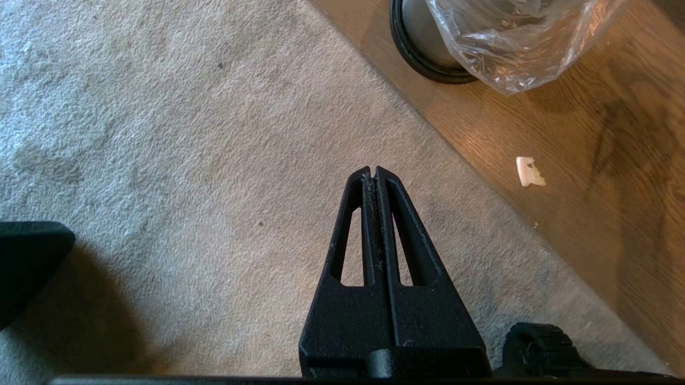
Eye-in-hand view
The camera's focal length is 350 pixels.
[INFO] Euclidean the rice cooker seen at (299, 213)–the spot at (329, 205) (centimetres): not visible
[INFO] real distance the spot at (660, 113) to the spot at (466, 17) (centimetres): 49.7
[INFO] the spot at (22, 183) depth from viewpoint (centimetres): 62.4
